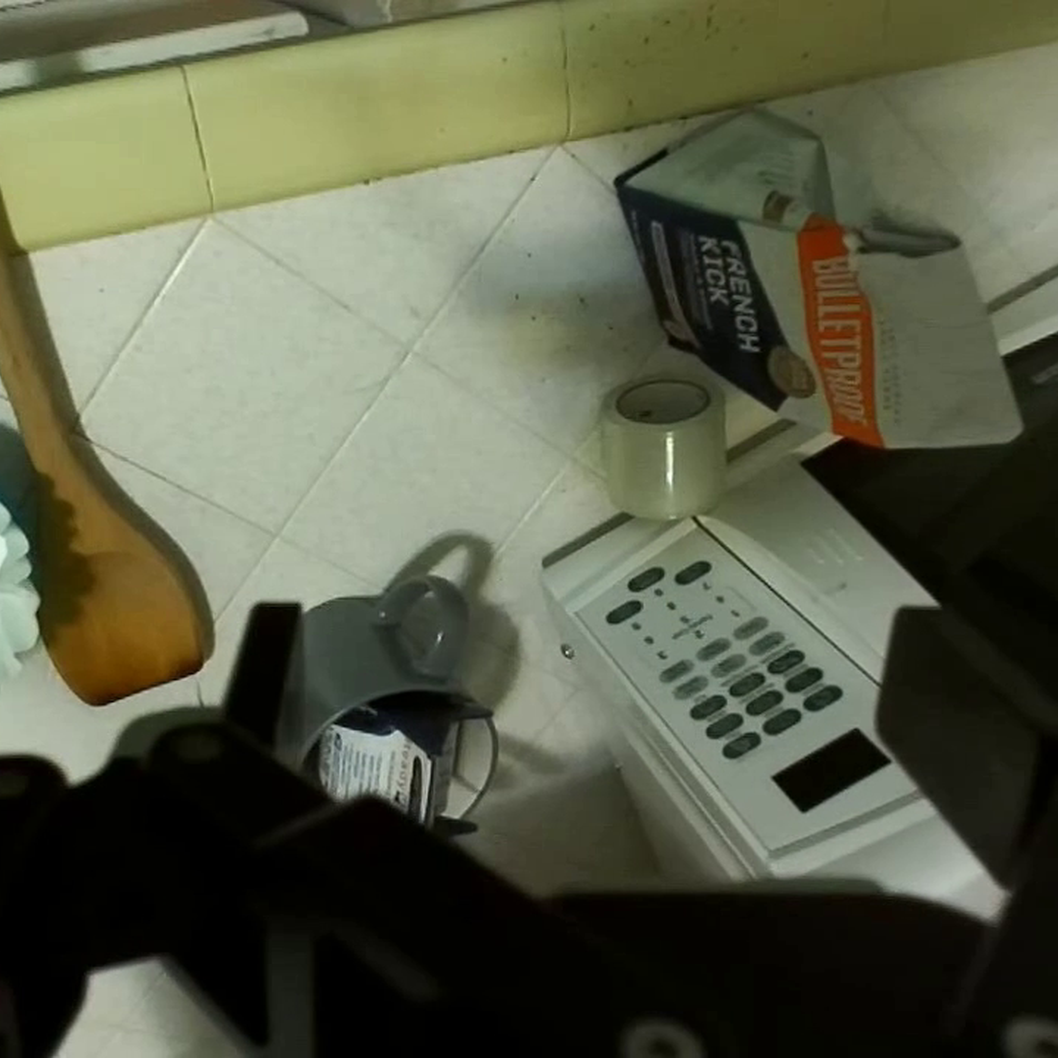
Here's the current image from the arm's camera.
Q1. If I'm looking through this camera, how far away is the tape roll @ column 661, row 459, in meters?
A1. 0.504 m.

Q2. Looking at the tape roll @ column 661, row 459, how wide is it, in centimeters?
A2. 5.8 cm.

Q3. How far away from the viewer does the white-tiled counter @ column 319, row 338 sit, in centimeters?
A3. 46.7 cm.

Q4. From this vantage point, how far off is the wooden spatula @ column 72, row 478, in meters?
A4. 0.454 m.

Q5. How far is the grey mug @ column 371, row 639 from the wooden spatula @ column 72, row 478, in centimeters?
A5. 15.2 cm.

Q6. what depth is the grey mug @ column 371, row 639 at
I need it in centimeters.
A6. 50.1 cm.

